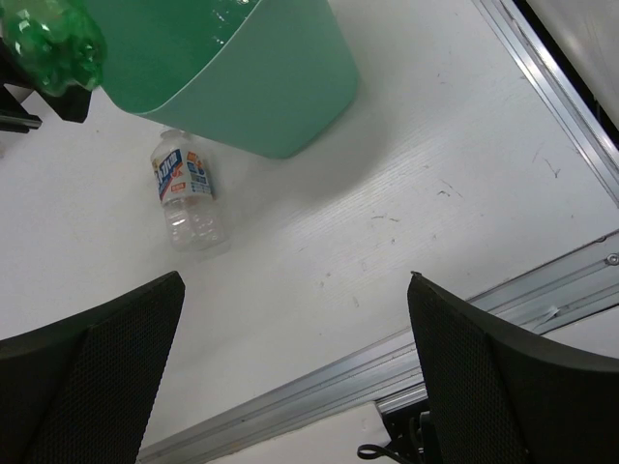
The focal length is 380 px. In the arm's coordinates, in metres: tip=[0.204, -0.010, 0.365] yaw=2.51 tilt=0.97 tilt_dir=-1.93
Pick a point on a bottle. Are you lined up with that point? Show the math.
Bottle: pixel (179, 164)
Spot straight below the gripper: (405, 260)
Gap right in the picture ≈ -0.306 m
Gap up in the picture ≈ 0.130 m
Picture right, in the arm's axes = (cos(yaw), sin(yaw)) = (cos(2.51), sin(2.51)) = (-0.807, 0.590)
Picture up, in the arm's axes = (-sin(yaw), cos(yaw)) = (-0.590, -0.807)
Move = gap right × picture right + gap up × picture up = -0.306 × (-0.807, 0.590) + 0.130 × (-0.590, -0.807) = (0.170, -0.285) m
New position = tip + move = (0.204, -0.010) + (0.170, -0.285) = (0.374, -0.295) m
Distance to move = √(0.170² + (-0.285)²) = 0.332 m
Lined up (within 0.02 m)? 0.332 ≥ 0.02, so no
